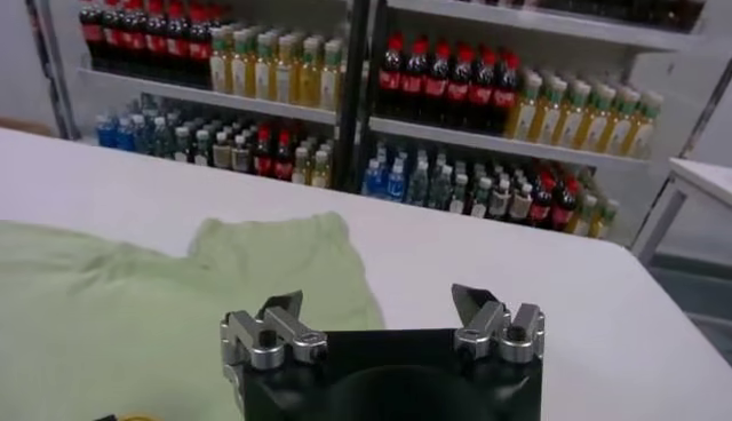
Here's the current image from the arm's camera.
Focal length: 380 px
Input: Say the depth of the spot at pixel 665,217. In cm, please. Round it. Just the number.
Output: 104
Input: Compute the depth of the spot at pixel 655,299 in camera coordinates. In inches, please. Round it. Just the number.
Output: 17
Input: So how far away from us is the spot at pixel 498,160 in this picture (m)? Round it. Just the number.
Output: 1.43
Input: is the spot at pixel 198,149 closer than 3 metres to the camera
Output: yes
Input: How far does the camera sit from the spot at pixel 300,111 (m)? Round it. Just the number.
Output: 1.19
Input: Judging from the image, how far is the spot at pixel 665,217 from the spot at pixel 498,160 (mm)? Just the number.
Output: 557
